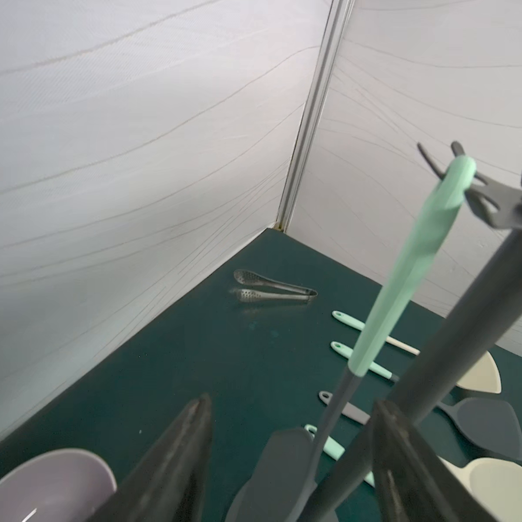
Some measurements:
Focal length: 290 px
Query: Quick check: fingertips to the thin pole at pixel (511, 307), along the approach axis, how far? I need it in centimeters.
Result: 1.7
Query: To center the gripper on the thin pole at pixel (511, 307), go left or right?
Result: right
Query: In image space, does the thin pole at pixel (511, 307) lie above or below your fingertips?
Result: above
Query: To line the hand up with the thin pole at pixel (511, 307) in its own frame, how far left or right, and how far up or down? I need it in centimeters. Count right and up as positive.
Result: 7.4, 2.9
